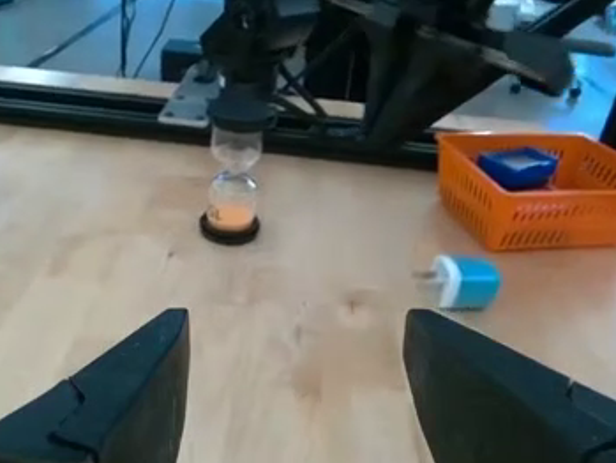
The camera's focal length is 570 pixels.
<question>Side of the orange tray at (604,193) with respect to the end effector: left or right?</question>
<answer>right</answer>
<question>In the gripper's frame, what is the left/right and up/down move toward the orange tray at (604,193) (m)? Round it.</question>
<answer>0.25 to the right / 0.06 down</answer>
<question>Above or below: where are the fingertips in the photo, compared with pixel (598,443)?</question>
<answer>above</answer>
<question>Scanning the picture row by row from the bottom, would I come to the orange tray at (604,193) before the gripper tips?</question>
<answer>no</answer>
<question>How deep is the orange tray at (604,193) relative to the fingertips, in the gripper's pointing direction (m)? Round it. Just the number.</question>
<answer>0.30</answer>
